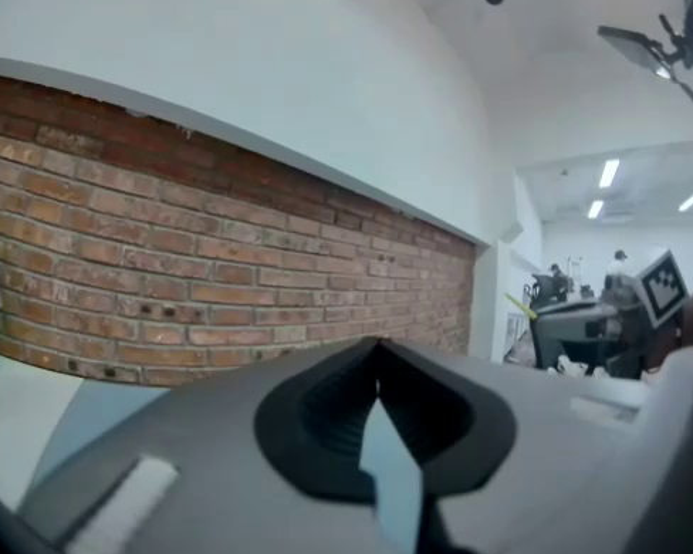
<question>How far is the spot at x=294, y=147 located from the spot at x=310, y=263? Use cm. Leave out the unit.</question>
<answer>35.1</answer>
<question>How far is the spot at x=394, y=274 located from the spot at x=511, y=164? Use cm. Leave out the unit.</question>
<answer>150.7</answer>
<question>How far is the spot at x=271, y=49 located from the spot at x=415, y=44? Use cm. Leave out the unit.</question>
<answer>95.0</answer>
<question>Relative to the camera, is the spot at x=277, y=174 nearer than the spot at x=511, y=164? (Y/N)</question>
<answer>Y</answer>
